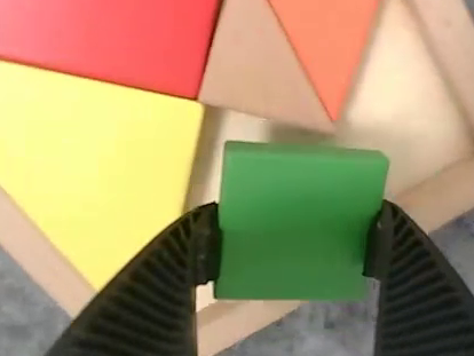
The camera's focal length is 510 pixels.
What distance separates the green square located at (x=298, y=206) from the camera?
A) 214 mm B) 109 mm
B
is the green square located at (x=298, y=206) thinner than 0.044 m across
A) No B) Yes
B
